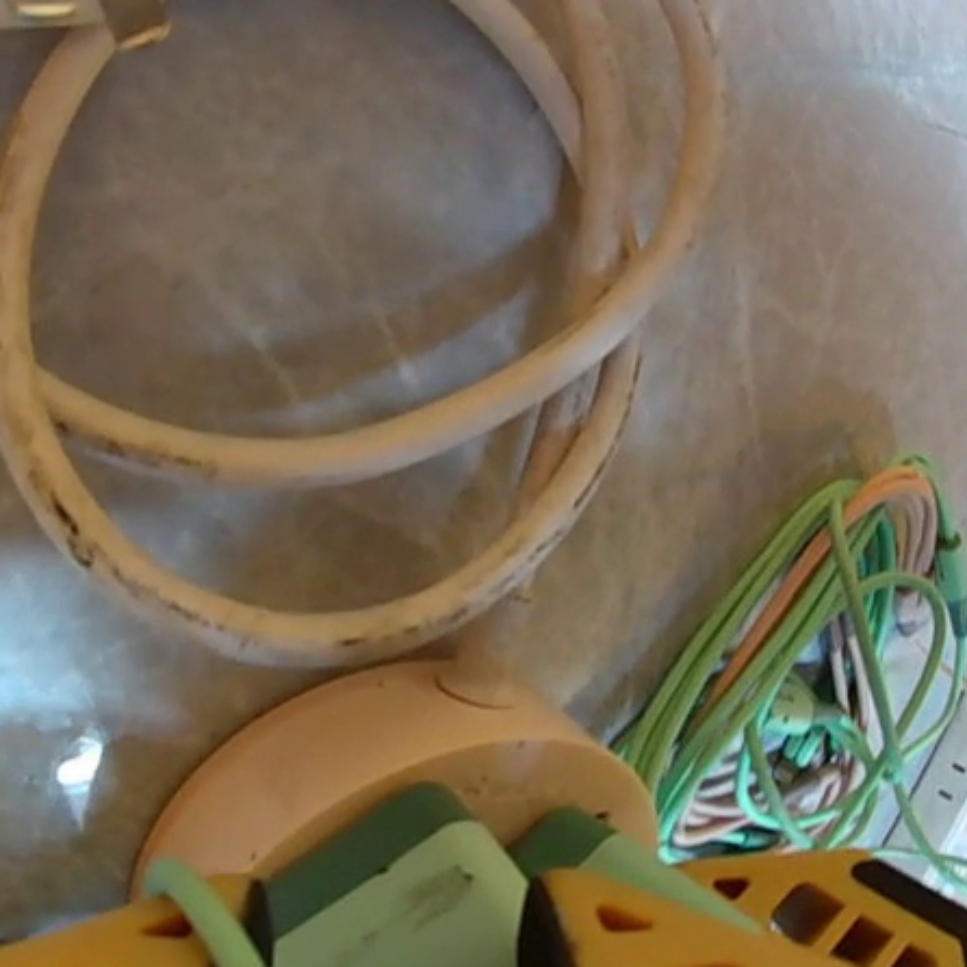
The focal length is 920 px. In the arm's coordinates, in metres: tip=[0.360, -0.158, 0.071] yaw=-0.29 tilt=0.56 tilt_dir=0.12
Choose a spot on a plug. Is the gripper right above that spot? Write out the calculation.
Plug: at (395, 929)
Where the gripper would land: (201, 661)
Error right in the image ≈ 0.006 m
Error up in the image ≈ -0.019 m
Image right, in the arm's axes = (cos(yaw), sin(yaw)) = (cos(-0.29), sin(-0.29)) = (0.958, -0.286)
Image up, in the arm's axes = (-sin(yaw), cos(yaw)) = (0.286, 0.958)
Move = error right · image right + error up · image up = 0.006 · (0.958, -0.286) + (-0.019) · (0.286, 0.958) = (0.000, -0.020) m
Target = tip + move = (0.360, -0.158) + (0.000, -0.020) = (0.360, -0.178) m
Length of the move = √(0.000² + (-0.020)²) = 0.02000 m
Lined up (within 0.02 m)? 0.02000 ≥ 0.02, so no
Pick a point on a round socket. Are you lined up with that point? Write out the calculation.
Round socket: at (378, 744)
Where the gripper would land: (201, 661)
Error right in the image ≈ 0.018 m
Error up in the image ≈ -0.007 m
Image right, in the arm's axes = (cos(yaw), sin(yaw)) = (cos(-0.29), sin(-0.29)) = (0.958, -0.286)
Image up, in the arm's axes = (-sin(yaw), cos(yaw)) = (0.286, 0.958)
Move = error right · image right + error up · image up = 0.018 · (0.958, -0.286) + (-0.007) · (0.286, 0.958) = (0.015, -0.012) m
Target = tip + move = (0.360, -0.158) + (0.015, -0.012) = (0.375, -0.170) m
Length of the move = √(0.015² + (-0.012)²) = 0.019 m
Lined up (within 0.02 m)? 0.019 < 0.02, so yes
